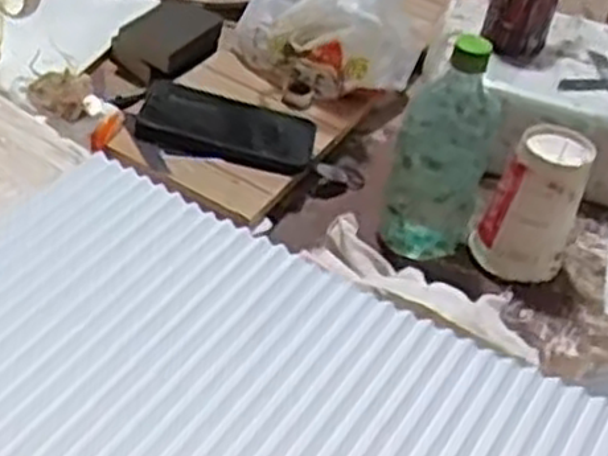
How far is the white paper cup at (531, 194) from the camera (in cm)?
86.0
